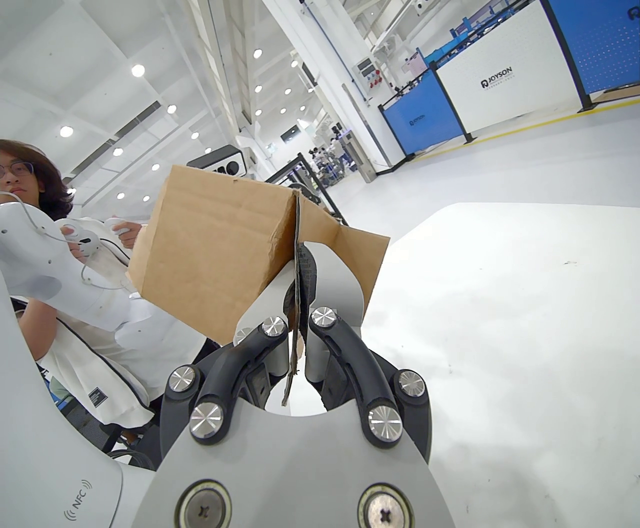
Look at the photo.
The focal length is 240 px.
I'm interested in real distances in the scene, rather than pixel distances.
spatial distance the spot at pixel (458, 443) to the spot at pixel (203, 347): 78 cm
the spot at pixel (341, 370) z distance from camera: 8 cm
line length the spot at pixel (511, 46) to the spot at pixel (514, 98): 50 cm
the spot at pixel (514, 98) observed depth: 230 cm
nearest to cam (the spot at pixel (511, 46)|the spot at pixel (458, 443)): The spot at pixel (458, 443)
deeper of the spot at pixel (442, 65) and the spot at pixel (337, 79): The spot at pixel (337, 79)
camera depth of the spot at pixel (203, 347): 83 cm
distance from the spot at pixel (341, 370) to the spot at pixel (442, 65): 390 cm
